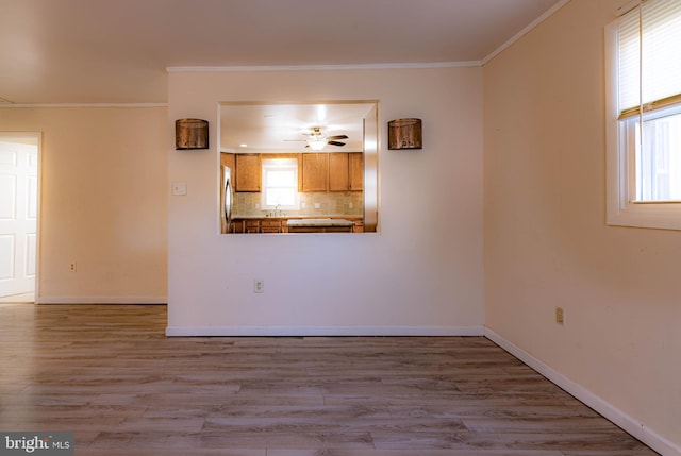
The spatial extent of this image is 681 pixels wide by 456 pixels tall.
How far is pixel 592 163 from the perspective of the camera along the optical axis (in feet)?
6.89

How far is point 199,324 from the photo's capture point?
11.0 ft

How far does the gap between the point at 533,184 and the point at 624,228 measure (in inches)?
31.6

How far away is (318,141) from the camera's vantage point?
6.00m

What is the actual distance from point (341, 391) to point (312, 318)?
44.8 inches

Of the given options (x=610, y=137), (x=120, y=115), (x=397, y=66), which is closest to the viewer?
(x=610, y=137)

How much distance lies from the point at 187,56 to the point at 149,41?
322 millimetres

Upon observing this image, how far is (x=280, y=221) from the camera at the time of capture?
758cm

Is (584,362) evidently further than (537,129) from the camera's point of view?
No

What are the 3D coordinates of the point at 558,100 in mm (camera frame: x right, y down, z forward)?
(1360, -798, 2375)

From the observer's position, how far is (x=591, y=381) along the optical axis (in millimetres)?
2102

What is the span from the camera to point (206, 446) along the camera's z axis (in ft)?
5.70

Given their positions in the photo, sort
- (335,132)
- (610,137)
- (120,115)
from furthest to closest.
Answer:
(335,132) > (120,115) > (610,137)

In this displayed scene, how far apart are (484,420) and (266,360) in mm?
1526

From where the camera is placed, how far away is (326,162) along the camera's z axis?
25.6 ft

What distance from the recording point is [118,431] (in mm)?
1864

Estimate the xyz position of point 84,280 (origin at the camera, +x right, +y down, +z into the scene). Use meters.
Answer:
(-3.06, 0.62, 4.54)

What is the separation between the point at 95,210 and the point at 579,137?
492 centimetres

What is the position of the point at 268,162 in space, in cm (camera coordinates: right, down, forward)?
(-150, -137, 792)

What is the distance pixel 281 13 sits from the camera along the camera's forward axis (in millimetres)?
2475

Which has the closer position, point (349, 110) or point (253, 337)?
point (253, 337)

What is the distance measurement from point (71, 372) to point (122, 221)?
2373 millimetres

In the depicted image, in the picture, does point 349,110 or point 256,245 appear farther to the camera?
point 349,110
